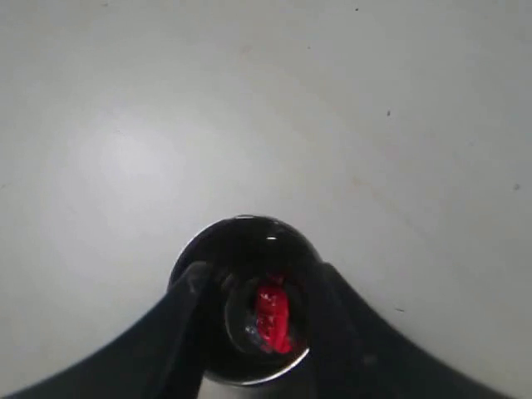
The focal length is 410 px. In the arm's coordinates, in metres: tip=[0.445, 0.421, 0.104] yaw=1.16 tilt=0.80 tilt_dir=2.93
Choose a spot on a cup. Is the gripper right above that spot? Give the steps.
Cup: pixel (244, 241)
Going straight down, the gripper lands at: (286, 314)
Offset right in the picture ≈ -0.018 m
Offset up in the picture ≈ 0.030 m
Picture right, in the arm's axes = (cos(yaw), sin(yaw)) = (cos(1.16), sin(1.16)) = (0.399, 0.917)
Picture up, in the arm's axes = (-sin(yaw), cos(yaw)) = (-0.917, 0.399)
Move = offset right × picture right + offset up × picture up = -0.018 × (0.399, 0.917) + 0.030 × (-0.917, 0.399) = (-0.035, -0.005) m
Goal = tip + move = (0.445, 0.421) + (-0.035, -0.005) = (0.410, 0.416) m
Length of the move = √((-0.035)² + (-0.005)²) = 0.035 m
Lined up (within 0.02 m)? 0.035 ≥ 0.02, so no
